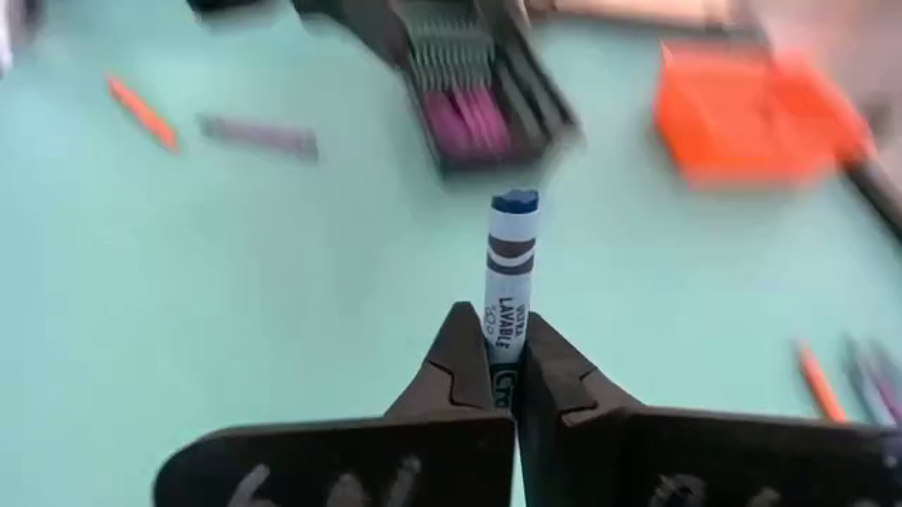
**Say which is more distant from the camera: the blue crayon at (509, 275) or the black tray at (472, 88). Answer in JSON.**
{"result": "black tray"}

